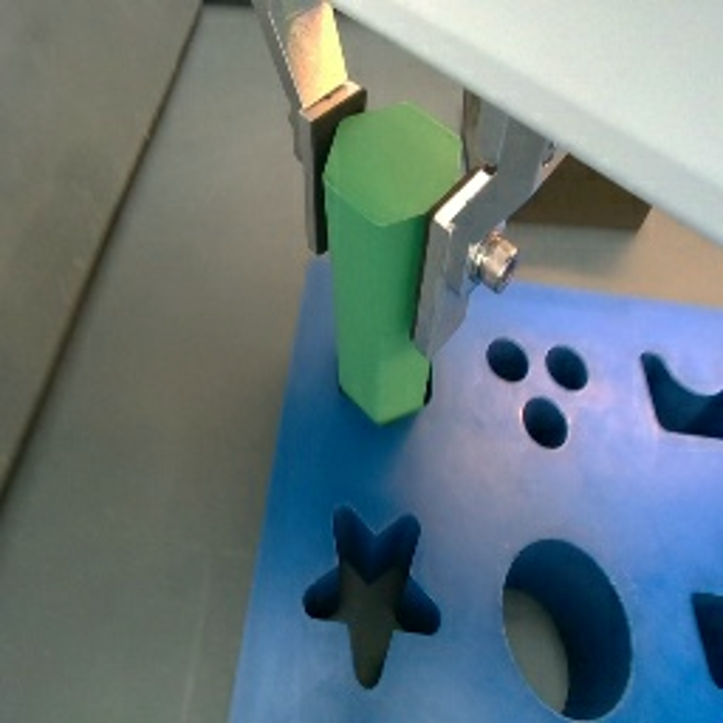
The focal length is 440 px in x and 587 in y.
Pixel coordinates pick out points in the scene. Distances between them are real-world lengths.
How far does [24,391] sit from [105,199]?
0.382 feet

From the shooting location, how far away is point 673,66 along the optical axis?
5.7 cm

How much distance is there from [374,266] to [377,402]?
0.174ft

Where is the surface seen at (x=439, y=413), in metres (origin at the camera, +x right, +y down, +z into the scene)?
(0.036, 0.015, 0.183)

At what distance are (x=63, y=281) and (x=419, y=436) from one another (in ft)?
0.725

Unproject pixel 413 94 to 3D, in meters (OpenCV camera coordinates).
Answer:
(0.052, -0.174, 0.377)

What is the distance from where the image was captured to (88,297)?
0.882 ft

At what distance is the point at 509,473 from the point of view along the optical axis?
0.171 metres

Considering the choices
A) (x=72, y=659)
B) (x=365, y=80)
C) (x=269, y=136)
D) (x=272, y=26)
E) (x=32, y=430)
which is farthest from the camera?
(x=365, y=80)

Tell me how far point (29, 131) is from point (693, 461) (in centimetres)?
35.8

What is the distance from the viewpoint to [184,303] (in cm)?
26.8

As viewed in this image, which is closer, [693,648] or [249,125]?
[693,648]

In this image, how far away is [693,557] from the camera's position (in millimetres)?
158

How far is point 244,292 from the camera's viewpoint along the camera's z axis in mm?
273

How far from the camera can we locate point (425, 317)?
0.131 m

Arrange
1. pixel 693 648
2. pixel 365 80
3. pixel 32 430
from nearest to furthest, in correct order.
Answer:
pixel 693 648, pixel 32 430, pixel 365 80

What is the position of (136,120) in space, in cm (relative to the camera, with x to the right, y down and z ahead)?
(-16.4, -14.0, 33.4)

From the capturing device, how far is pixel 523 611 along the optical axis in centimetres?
19.3

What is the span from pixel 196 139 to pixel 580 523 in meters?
0.324

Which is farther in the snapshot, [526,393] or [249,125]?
[249,125]

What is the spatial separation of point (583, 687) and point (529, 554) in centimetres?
4.4

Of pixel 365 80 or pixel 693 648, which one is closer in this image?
pixel 693 648

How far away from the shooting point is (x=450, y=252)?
0.369ft
